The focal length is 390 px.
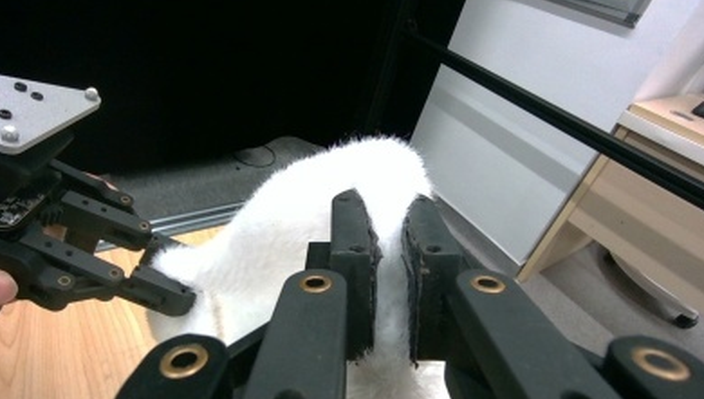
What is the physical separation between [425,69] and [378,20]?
33.9 centimetres

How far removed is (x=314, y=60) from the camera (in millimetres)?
1560

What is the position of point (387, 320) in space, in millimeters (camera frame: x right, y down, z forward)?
(8, 28, 91)

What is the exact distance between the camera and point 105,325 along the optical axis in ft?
1.325

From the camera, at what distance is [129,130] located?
1367mm

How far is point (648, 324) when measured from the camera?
1.485 metres

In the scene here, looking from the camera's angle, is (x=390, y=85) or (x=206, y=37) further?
(x=390, y=85)

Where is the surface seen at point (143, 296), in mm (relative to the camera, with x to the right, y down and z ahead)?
(-112, 52, 208)

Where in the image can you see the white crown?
[298,215]

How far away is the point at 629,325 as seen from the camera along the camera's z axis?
1.451 metres

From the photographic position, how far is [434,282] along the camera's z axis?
7.9 centimetres

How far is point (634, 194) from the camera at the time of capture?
1.164 m

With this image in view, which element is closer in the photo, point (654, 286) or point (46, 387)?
point (46, 387)

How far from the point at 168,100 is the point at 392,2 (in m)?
0.838

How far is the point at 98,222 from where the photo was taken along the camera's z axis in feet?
0.734

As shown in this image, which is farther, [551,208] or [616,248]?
[551,208]

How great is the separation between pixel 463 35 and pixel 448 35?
24.9 cm

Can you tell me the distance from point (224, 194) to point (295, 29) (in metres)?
0.690
